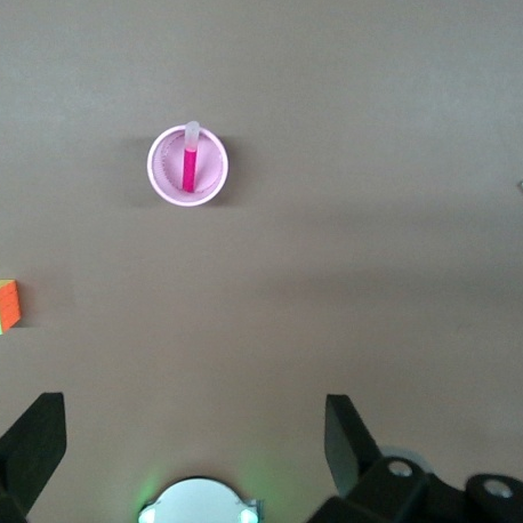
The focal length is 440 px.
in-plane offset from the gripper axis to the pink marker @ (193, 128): Left 2.3 centimeters, up 16.9 centimeters.
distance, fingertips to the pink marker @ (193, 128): 37.0 centimeters.
